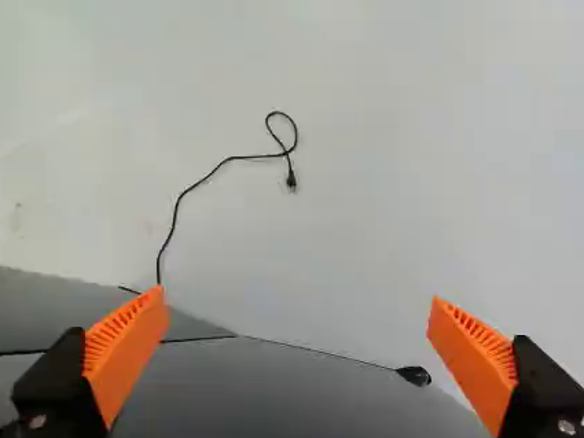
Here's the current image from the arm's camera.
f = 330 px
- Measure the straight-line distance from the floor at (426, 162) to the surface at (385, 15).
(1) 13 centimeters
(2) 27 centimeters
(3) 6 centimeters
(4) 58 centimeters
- 4
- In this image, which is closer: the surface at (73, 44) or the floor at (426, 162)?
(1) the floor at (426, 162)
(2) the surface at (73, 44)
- 1
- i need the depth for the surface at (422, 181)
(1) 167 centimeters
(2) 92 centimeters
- 2
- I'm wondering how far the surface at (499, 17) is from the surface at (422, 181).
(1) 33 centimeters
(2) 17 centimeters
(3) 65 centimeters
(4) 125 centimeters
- 3
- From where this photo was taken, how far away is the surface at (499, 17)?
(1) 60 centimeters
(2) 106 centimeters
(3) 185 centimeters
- 2
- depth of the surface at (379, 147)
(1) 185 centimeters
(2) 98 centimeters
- 2
